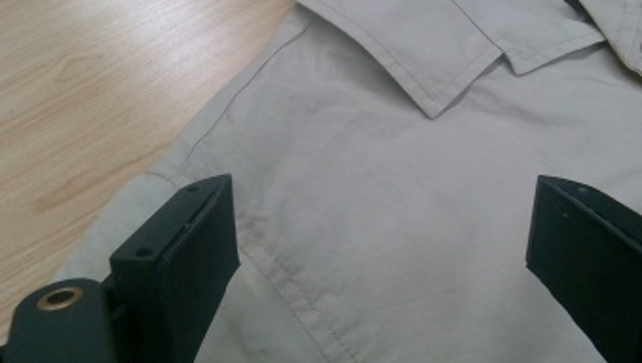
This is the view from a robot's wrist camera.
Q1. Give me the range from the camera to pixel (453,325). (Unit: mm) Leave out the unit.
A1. 117

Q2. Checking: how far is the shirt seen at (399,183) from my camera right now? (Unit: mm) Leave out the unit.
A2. 141

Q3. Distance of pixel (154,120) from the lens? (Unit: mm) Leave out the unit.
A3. 164

